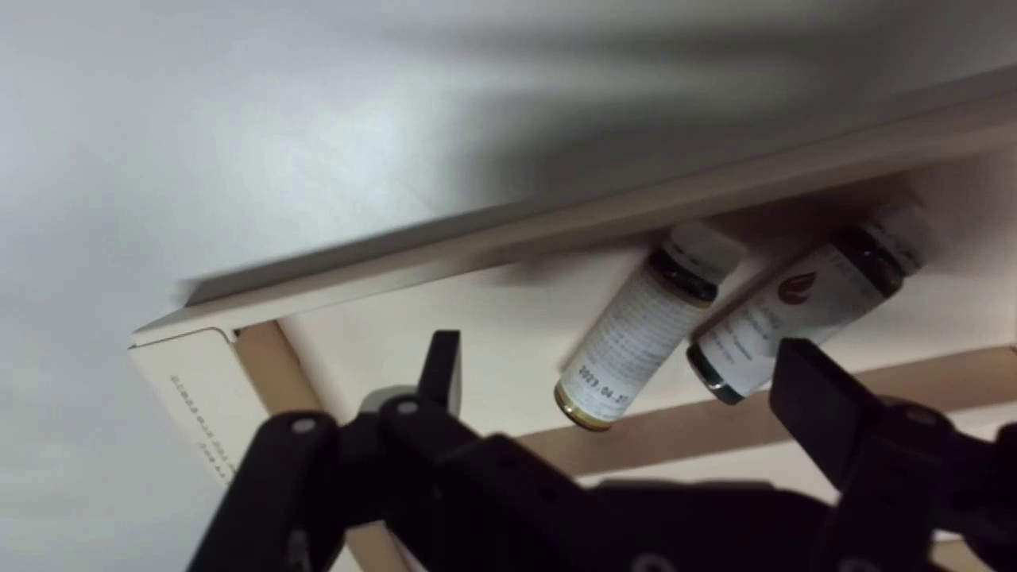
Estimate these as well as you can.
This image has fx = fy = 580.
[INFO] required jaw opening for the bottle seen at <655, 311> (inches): 1.0
